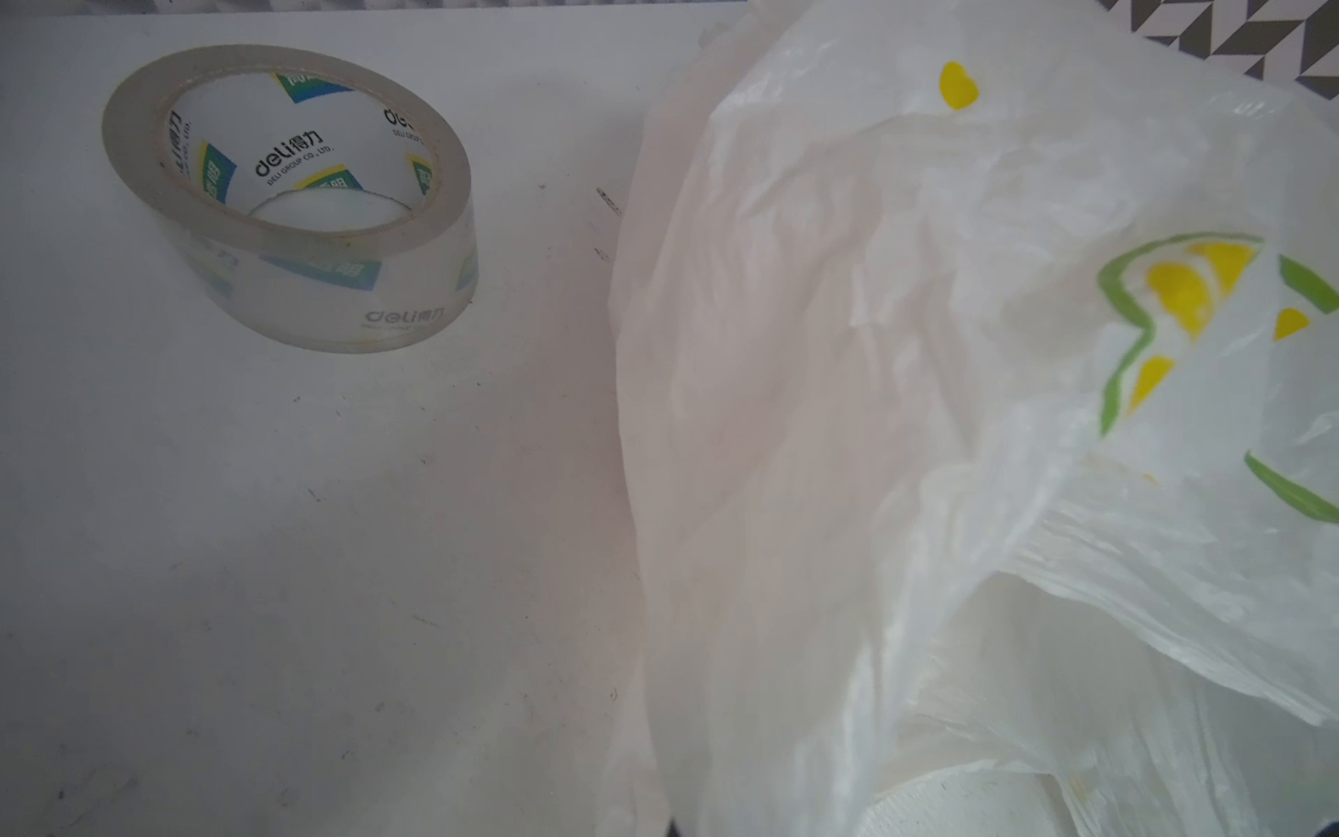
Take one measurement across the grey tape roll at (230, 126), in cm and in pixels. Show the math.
Actual span ~ 10.4 cm
Edges: (193, 271), (422, 100)
Span in pixels = sqrt((422 - 193)**2 + (271 - 100)**2) = 286 px
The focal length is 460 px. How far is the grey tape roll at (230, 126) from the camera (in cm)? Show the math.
Distance from the camera = focal length * actual span / span in pixels = 460 * 10.4 / 286 = 16.7 cm
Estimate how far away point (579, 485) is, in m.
0.212
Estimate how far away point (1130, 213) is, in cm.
9.5
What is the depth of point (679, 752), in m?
0.081
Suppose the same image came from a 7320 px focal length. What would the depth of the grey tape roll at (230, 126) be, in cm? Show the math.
Distance from the camera = focal length * actual span / span in pixels = 7320 * 10.4 / 286 = 266.2 cm
